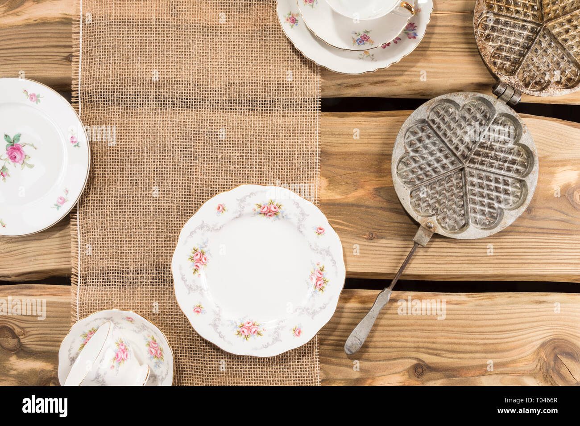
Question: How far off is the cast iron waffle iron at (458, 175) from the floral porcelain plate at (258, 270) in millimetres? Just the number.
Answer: 281

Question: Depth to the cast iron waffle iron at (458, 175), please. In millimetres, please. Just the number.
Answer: 603

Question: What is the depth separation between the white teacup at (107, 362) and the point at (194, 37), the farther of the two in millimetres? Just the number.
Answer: 81

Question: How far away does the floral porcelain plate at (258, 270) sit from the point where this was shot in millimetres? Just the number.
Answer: 593

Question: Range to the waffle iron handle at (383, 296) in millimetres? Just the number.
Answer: 586

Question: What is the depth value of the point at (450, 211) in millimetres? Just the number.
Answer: 599

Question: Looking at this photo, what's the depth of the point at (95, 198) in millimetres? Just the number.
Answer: 612

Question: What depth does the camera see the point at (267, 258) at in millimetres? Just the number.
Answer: 592

